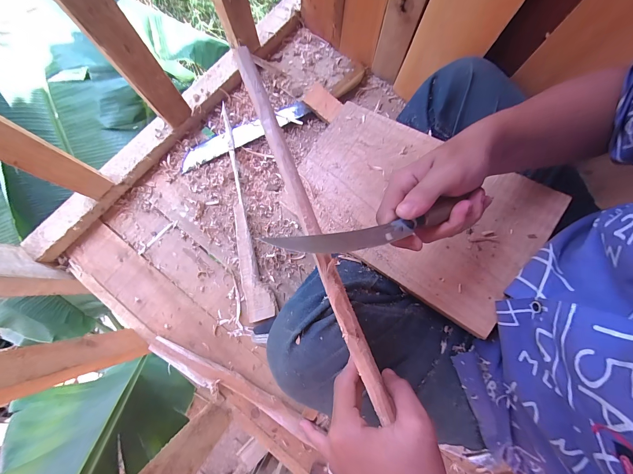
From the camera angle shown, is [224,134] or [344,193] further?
[224,134]

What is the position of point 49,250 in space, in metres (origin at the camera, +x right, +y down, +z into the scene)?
(-0.478, 0.025, 0.514)

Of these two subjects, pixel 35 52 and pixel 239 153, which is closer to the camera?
pixel 239 153

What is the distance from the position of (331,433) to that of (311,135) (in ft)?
1.756

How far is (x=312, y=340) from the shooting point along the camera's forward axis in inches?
12.75

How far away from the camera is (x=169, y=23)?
1287mm

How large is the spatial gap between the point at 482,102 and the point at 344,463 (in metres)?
0.463

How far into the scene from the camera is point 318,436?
27.4 cm

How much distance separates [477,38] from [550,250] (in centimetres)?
32.6

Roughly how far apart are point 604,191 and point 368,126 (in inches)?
16.47

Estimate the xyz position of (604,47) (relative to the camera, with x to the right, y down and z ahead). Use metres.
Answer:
(0.331, -0.219, 0.331)

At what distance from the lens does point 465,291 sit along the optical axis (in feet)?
1.127

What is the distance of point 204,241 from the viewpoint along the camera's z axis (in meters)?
0.559

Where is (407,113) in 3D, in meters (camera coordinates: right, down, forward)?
(0.139, -0.188, 0.438)

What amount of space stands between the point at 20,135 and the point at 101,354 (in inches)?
12.48

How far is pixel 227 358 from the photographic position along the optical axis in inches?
20.74

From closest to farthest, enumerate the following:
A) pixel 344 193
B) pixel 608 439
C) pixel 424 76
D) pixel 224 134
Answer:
1. pixel 608 439
2. pixel 344 193
3. pixel 424 76
4. pixel 224 134

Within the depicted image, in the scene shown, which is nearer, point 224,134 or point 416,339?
point 416,339

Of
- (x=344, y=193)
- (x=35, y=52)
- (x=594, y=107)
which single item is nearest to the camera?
(x=594, y=107)

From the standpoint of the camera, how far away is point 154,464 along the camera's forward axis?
330 mm

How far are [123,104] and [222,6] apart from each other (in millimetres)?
733

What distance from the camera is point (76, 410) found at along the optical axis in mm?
783

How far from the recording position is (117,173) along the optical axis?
54.4 centimetres
